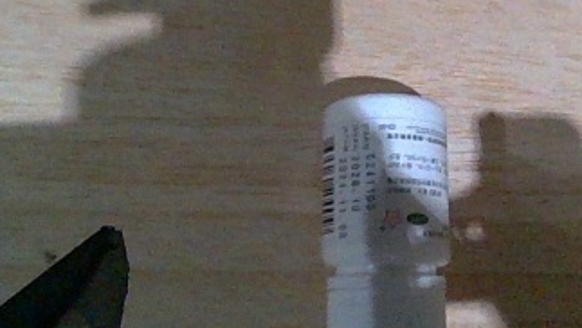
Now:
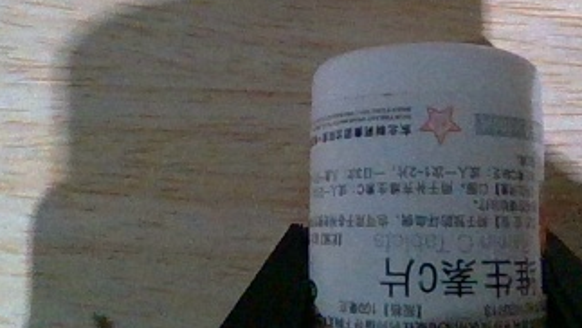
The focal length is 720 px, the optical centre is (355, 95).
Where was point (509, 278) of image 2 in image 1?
moved
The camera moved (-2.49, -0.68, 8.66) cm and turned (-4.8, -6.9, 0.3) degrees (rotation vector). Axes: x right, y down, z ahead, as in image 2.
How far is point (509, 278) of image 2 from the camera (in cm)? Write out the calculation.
Same point in image 1: it moved, so can't triangulate
Depth by eye ~ 8.3 cm
